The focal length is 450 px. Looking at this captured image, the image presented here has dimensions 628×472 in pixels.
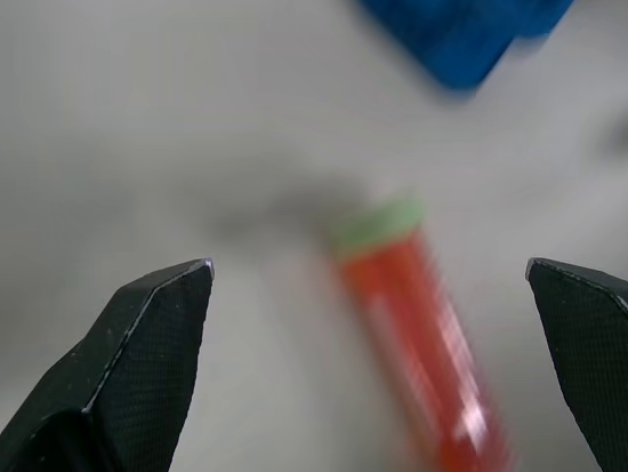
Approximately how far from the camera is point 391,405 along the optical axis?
0.553ft

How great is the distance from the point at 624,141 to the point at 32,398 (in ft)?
0.960

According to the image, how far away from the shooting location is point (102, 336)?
6.5 centimetres

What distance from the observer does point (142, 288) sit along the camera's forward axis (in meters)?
0.074

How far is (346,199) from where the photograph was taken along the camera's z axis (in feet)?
0.575

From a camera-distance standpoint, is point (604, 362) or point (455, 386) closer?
point (604, 362)

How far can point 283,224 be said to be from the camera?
0.165m

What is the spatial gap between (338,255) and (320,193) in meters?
0.025

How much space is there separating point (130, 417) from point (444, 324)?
0.455 ft

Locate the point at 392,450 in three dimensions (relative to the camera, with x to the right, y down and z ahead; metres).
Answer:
(0.030, 0.082, 0.166)

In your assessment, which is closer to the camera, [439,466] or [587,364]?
[587,364]

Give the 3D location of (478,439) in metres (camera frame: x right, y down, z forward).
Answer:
(0.066, 0.082, 0.174)

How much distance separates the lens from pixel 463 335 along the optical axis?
0.585 feet

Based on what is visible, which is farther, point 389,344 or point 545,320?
point 389,344

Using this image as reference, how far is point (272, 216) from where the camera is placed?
0.535ft

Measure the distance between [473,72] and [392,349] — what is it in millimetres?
136

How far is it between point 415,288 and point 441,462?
0.227 feet

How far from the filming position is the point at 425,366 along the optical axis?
0.174 meters

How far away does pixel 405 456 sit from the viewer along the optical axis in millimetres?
167

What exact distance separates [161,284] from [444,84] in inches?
6.82

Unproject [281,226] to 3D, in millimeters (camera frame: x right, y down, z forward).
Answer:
(-12, -3, 164)
